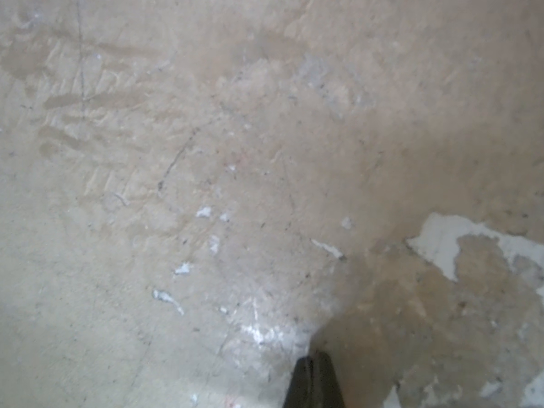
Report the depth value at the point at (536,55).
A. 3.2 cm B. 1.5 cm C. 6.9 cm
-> C.
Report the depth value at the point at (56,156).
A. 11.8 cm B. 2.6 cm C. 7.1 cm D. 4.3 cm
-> A.
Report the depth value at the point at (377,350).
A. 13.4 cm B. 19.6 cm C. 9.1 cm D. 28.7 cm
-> C.
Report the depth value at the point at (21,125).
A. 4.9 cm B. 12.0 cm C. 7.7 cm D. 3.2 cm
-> B.
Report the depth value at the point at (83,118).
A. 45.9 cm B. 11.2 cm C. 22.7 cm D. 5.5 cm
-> B.
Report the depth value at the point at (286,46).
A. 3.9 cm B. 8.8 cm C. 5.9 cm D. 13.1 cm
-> B.
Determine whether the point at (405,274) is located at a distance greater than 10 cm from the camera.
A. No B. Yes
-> A.
